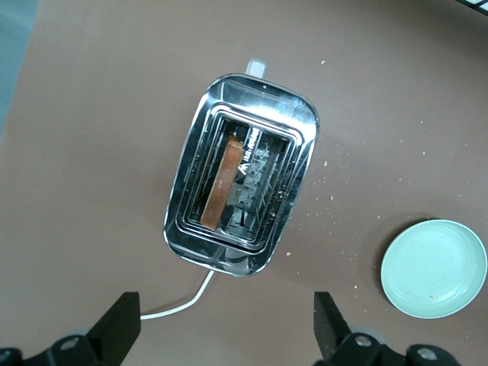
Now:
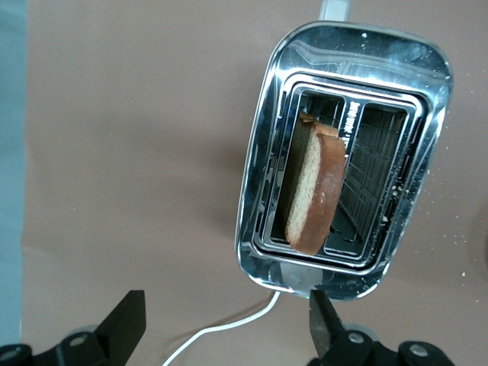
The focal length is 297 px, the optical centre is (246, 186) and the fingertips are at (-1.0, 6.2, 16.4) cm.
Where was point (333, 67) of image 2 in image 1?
[243, 103]
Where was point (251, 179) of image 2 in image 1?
[180, 172]
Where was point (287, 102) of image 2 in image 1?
[211, 122]
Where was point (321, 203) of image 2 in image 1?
[219, 188]
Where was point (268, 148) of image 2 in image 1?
[195, 151]
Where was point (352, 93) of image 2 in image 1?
[255, 122]
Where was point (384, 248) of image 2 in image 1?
[270, 236]
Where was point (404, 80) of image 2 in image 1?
[288, 119]
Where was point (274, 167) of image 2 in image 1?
[197, 166]
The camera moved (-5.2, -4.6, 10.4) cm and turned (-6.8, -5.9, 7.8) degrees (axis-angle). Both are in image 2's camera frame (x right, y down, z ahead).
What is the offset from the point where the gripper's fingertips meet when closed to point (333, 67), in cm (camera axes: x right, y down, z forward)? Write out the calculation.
Same point in image 1: (243, 103)
Lens distortion: small
Without the rotation = (243, 103) rotated by (6.8, 5.9, -7.8) degrees = (260, 62)
Disparity in x = 260 - 333 = -73 px
Pixels from centre = 260 - 246 = 14 px
Depth = (focal length × move right - pixels from centre × move ahead) / disparity = (297 × (-5.2) - 14 × 10.4) / (-73) = (-1544.4 - 145.6) / (-73) = -1690 / (-73) = 23.2 cm
Right of the camera = (x - centre x) × depth / focal length = (333 - 246) × 23.2 / 297 = 6.8 cm
Down from the camera = (y - centre y) × depth / focal length = (67 - 186) × 23.2 / 297 = -9.3 cm
Offset = (right, down, depth) - fingertips = (6.8, -9.3, 23.2) - (-1.0, 6.2, 16.4) = (7.8, -15.5, 6.8) cm
Between the fingers? no
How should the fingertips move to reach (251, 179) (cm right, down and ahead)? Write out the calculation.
Same point in image 1: (180, 172)
Lens distortion: small
Without the rotation = (180, 172) rotated by (6.8, 5.9, -7.8) degrees = (207, 144)
Disparity in x = 207 - 251 = -44 px
Pixels from centre = 207 - 246 = -39 px
Depth = (focal length × move right - pixels from centre × move ahead) / disparity = (297 × (-5.2) - (-39) × 10.4) / (-44) = (-1544.4 - (-405.6)) / (-44) = -1138.8 / (-44) = 25.9 cm
Right of the camera = (x - centre x) × depth / focal length = (251 - 246) × 25.9 / 297 = 0.4 cm
Down from the camera = (y - centre y) × depth / focal length = (179 - 186) × 25.9 / 297 = -0.6 cm
Offset = (right, down, depth) - fingertips = (0.4, -0.6, 25.9) - (-1.0, 6.2, 16.4) = (1.4, -6.8, 9.5) cm
Between the fingers? no
